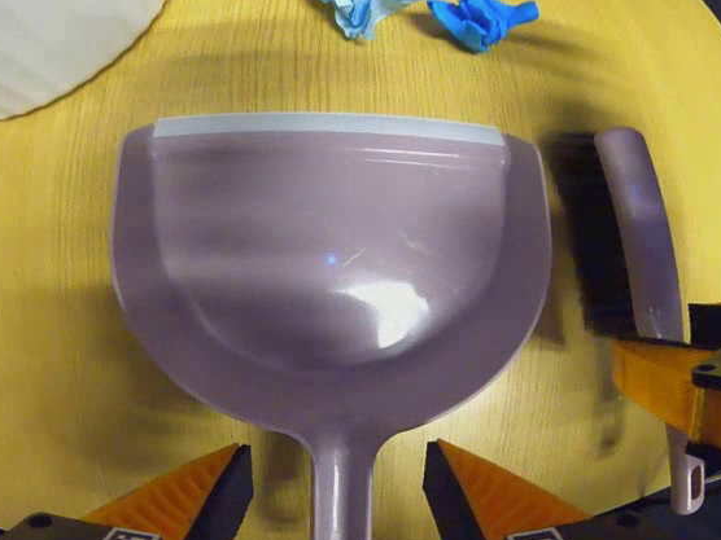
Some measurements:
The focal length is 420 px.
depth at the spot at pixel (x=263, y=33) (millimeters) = 201
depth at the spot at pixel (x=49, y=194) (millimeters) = 183
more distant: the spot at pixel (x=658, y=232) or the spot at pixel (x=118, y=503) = spot at pixel (x=658, y=232)
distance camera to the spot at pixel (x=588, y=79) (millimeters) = 239
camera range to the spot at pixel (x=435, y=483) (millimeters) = 127
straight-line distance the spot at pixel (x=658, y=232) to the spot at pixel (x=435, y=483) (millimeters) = 178
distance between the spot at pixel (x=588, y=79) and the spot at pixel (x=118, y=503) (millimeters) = 365
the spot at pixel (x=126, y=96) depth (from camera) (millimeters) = 189
